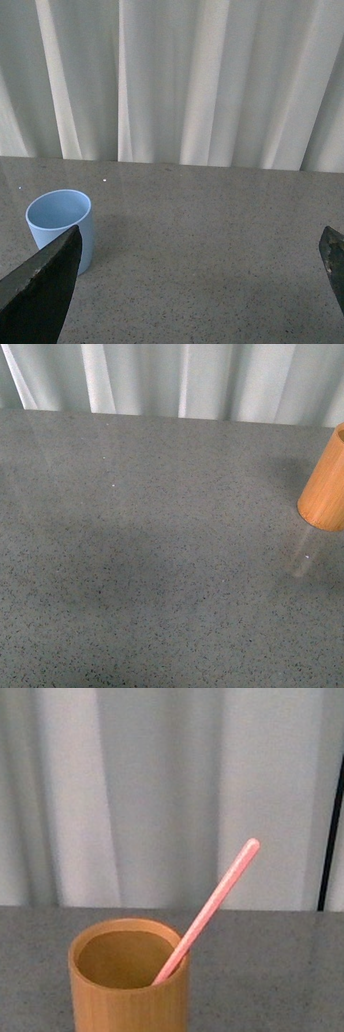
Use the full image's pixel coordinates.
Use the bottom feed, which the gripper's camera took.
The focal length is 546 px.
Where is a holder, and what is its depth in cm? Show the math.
Location: (129, 1023)
Endpoints: (75, 1021), (186, 1021)
Apparent size = 186 − 75 = 111 px
True size ≈ 7.4 cm
Distance from the camera = focal length × true size ÷ apparent size = 546 × 7.4 ÷ 111 = 36.4 cm
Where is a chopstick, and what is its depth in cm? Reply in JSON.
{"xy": [208, 909], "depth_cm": 33.5}
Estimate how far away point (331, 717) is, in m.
0.528
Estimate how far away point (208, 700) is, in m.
0.552
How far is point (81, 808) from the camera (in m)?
0.592
